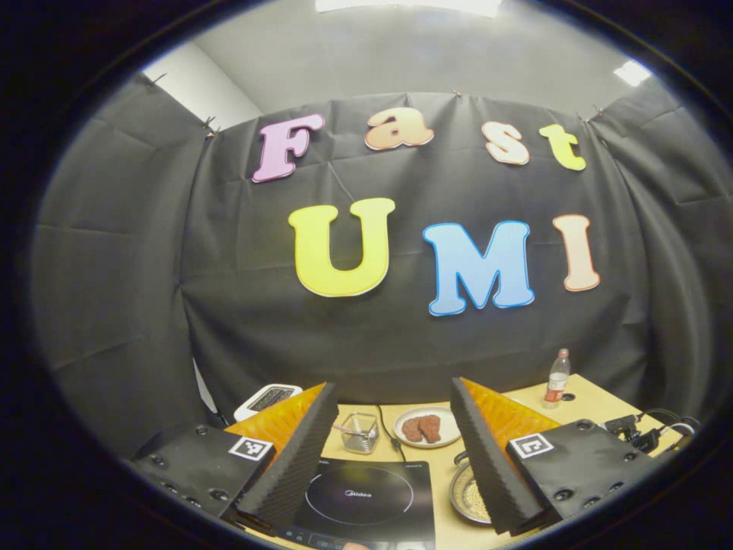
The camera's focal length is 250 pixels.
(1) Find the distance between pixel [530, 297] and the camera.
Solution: About 710 mm.
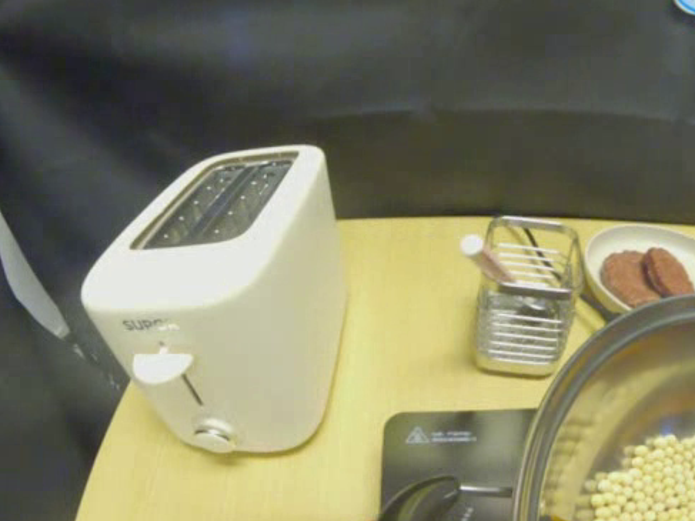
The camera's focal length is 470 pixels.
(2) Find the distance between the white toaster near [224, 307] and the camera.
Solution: About 241 mm.
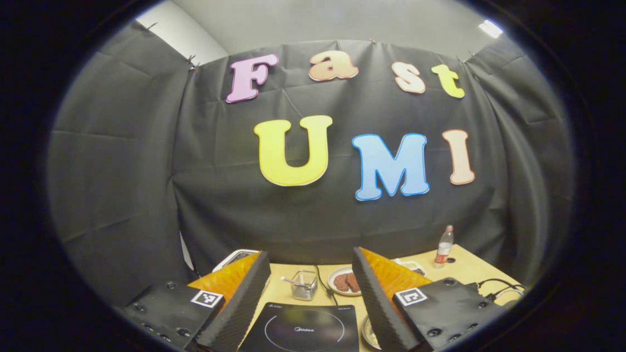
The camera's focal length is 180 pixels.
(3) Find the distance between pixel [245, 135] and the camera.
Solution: About 815 mm.
